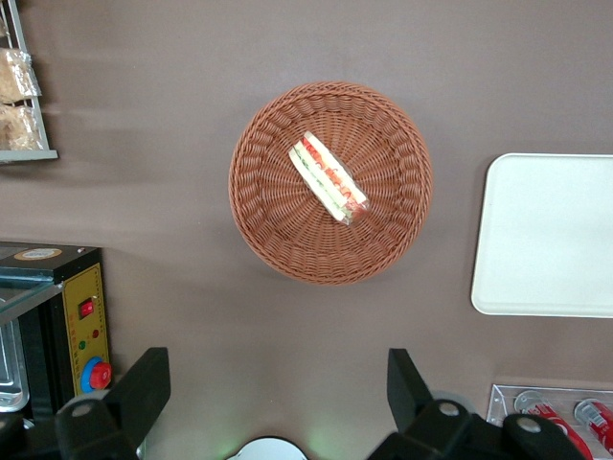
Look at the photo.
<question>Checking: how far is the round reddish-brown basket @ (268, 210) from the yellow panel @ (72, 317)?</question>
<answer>33.5 cm</answer>
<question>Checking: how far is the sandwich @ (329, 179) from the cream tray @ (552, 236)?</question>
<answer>38.8 cm</answer>
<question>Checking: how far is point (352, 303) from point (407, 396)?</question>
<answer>52.7 cm</answer>
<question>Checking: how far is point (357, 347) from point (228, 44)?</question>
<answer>53.4 cm</answer>
